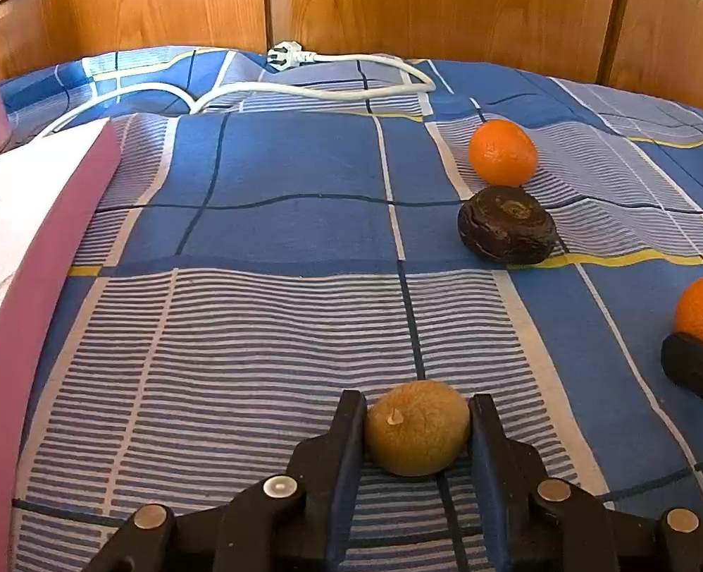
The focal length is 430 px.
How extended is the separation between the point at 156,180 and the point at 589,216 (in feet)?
0.77

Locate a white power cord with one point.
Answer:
(353,95)

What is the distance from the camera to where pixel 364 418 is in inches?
4.33

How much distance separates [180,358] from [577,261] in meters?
0.16

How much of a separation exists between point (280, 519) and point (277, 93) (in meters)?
0.27

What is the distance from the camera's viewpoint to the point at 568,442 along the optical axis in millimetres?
108

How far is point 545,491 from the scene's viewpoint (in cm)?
7.0

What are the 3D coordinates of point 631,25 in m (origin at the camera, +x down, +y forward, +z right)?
(-0.314, 0.361, 0.316)

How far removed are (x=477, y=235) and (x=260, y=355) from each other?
9.5cm

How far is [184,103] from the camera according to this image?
1.056ft

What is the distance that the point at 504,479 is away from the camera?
0.252ft

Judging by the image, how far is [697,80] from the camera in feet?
1.30

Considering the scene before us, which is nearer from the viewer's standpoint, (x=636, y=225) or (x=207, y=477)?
(x=207, y=477)

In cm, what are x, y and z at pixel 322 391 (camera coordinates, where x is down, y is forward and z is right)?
(3.1, 12.6, -0.9)

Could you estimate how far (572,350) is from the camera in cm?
13.4

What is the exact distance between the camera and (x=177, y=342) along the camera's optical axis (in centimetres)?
14.0

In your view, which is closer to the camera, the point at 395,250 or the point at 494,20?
the point at 395,250

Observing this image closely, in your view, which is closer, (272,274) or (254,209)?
(272,274)

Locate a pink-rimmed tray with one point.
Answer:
[30, 338]

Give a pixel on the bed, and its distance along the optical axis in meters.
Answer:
[291, 338], 0.142 meters

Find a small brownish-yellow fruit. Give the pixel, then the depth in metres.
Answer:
(415, 427), 0.100 metres
